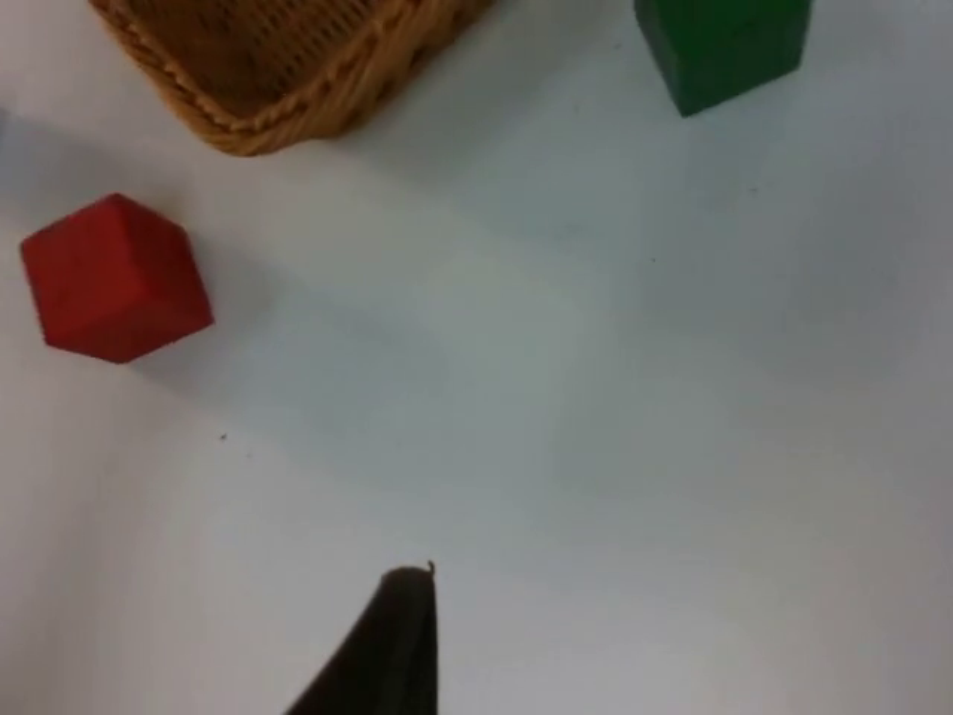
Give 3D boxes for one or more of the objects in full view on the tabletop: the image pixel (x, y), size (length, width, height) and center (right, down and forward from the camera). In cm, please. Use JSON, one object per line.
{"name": "red cube", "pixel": [115, 280], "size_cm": [5.2, 4.9, 5.2], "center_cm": [-14.8, -2.9, 38.7]}

